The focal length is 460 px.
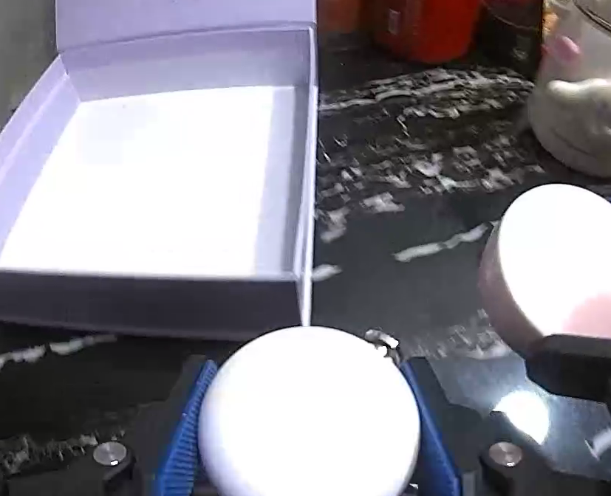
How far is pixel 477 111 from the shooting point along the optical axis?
13.56 inches

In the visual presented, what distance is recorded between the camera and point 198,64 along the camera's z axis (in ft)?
1.14

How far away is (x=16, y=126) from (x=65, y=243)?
4.11 inches

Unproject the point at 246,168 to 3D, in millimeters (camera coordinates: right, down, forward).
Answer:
(-41, -55, 309)

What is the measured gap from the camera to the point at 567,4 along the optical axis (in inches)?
9.20

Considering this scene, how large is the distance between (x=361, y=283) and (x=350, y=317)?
0.90 inches

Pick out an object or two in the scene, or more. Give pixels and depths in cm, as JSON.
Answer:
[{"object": "box", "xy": [147, 288], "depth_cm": 20.2}]

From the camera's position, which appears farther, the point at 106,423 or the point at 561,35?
the point at 561,35

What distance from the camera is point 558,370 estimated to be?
89 mm

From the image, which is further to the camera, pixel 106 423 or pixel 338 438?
pixel 106 423

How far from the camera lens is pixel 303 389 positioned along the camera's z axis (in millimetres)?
92

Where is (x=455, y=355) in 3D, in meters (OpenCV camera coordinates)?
(0.079, 0.057, 0.226)

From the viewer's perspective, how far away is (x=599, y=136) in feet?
0.79

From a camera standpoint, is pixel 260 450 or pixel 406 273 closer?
pixel 260 450

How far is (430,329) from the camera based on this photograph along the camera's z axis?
0.24 m

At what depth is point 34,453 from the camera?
0.651 feet

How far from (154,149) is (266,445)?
0.29 meters

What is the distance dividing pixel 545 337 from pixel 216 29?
0.32 m
